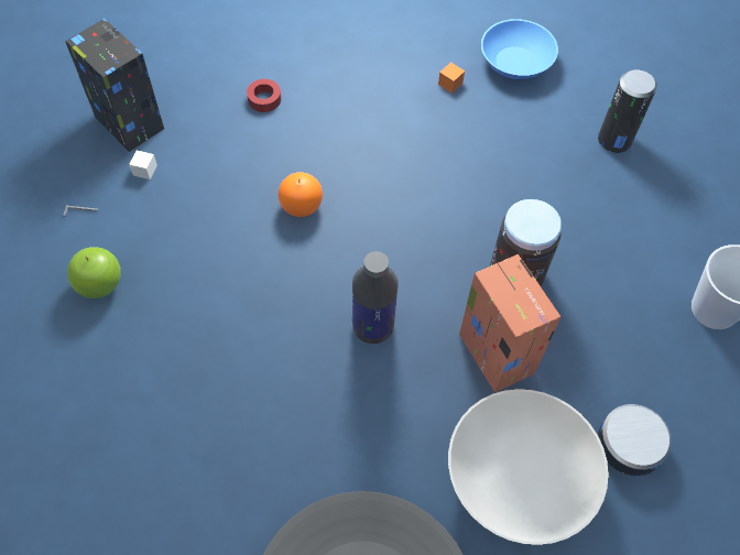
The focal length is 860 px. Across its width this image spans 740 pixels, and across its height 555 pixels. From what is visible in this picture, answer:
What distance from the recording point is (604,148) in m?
1.340

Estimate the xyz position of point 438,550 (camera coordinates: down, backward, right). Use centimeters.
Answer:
(32.4, -101.8, 8.1)

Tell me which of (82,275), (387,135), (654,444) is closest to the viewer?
(654,444)

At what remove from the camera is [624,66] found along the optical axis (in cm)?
143.2

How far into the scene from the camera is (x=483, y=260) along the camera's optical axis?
1.239 m

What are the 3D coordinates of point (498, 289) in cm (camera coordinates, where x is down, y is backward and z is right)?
(1.4, -102.3, 15.2)

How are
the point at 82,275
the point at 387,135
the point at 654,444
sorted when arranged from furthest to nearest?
the point at 387,135, the point at 82,275, the point at 654,444

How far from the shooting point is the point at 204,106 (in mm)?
1374

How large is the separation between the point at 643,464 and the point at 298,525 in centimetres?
42.7

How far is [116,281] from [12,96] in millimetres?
431

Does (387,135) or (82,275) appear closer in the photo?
(82,275)

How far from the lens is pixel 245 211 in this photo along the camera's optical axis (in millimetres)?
1273

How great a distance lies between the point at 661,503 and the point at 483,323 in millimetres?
312

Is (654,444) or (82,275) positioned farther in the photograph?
(82,275)

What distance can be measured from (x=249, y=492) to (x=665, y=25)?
104.7 cm

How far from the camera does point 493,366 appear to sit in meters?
1.100

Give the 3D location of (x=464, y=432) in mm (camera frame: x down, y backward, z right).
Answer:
(193, -1071, 117)

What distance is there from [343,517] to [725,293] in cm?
62.1

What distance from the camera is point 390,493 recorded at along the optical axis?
1067 millimetres

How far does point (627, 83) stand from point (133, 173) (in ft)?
2.430

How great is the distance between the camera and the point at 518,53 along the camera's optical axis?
1438 millimetres

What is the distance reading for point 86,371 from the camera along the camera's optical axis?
114.0 centimetres
